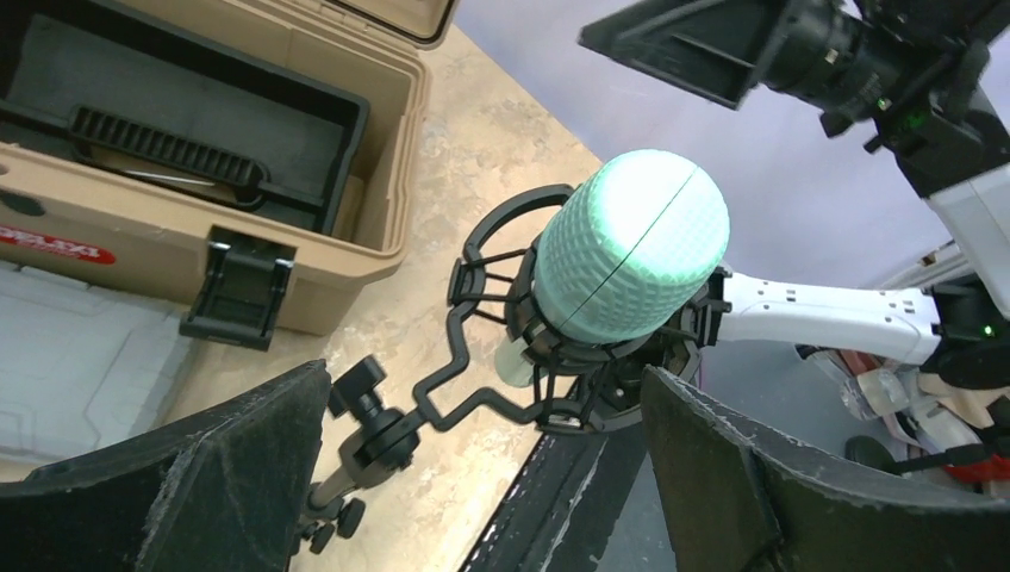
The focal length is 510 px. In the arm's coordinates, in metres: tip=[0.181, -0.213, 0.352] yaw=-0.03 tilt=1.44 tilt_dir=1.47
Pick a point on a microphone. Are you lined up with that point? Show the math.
Microphone: pixel (629, 247)
Where the gripper would land if lowered straight down: (445, 411)
Offset right in the picture ≈ 0.012 m
Offset up in the picture ≈ 0.012 m
Picture right, in the arm's axes = (cos(yaw), sin(yaw)) = (cos(-0.03), sin(-0.03)) = (1.000, -0.030)
Picture up, in the arm's axes = (-sin(yaw), cos(yaw)) = (0.030, 1.000)
Move = offset right × picture right + offset up × picture up = 0.012 × (1.000, -0.030) + 0.012 × (0.030, 1.000) = (0.012, 0.012) m
Target = tip + move = (0.181, -0.213) + (0.012, 0.012) = (0.193, -0.201) m
Distance to move = √(0.012² + 0.012²) = 0.017 m
Lined up (within 0.02 m)? 0.017 < 0.02, so yes
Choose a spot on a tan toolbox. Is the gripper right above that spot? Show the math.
Tan toolbox: pixel (145, 225)
Where the gripper would land if lowered straight down: (445, 411)
Offset right in the picture ≈ -0.143 m
Offset up in the picture ≈ 0.130 m
Picture right, in the arm's axes = (cos(yaw), sin(yaw)) = (cos(-0.03), sin(-0.03)) = (1.000, -0.030)
Picture up, in the arm's axes = (-sin(yaw), cos(yaw)) = (0.030, 1.000)
Move = offset right × picture right + offset up × picture up = -0.143 × (1.000, -0.030) + 0.130 × (0.030, 1.000) = (-0.139, 0.134) m
Target = tip + move = (0.181, -0.213) + (-0.139, 0.134) = (0.042, -0.079) m
Distance to move = √((-0.139)² + 0.134²) = 0.193 m
Lined up (within 0.02 m)? 0.193 ≥ 0.02, so no
